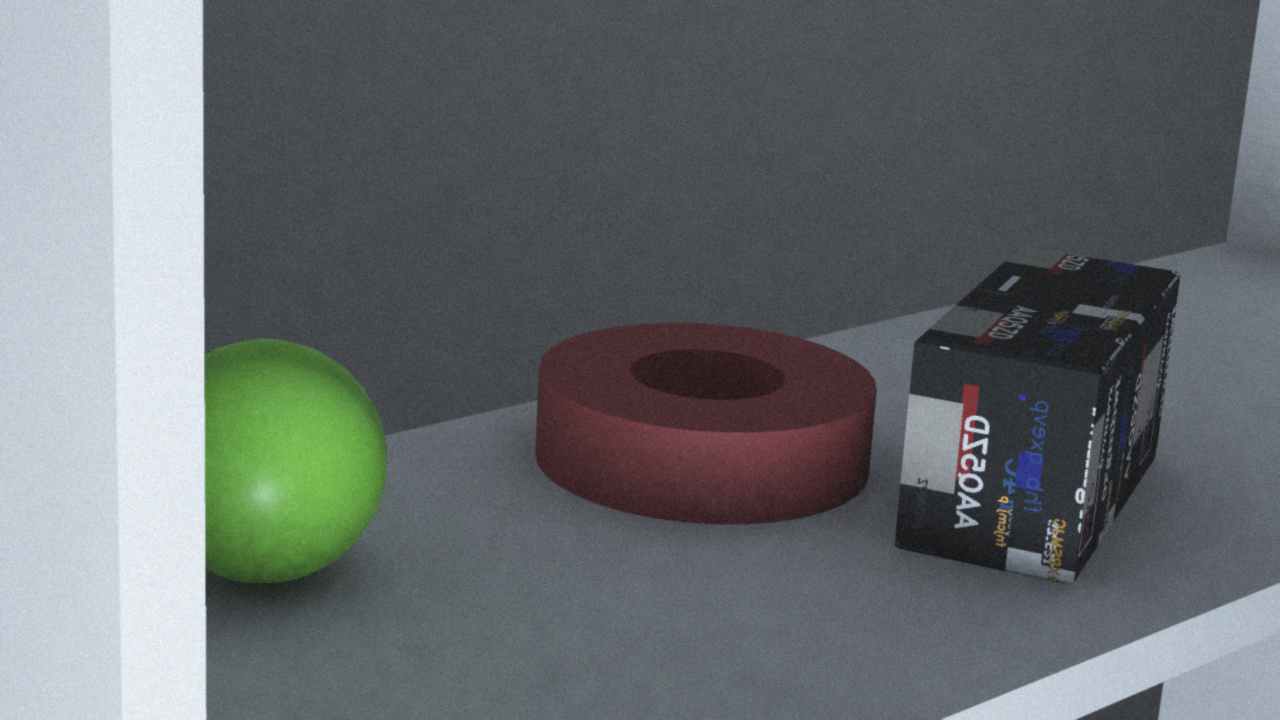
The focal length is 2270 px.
Operator: hey which is further back, the surface at (x=316, y=540) or the surface at (x=723, y=72)
Robot: The surface at (x=723, y=72)
Operator: From the camera, how far is the box seen at (x=1035, y=412)?
Robot: 0.4 m
Operator: Checking: how far is the surface at (x=495, y=271) from my camera right now?
Robot: 3.4 m
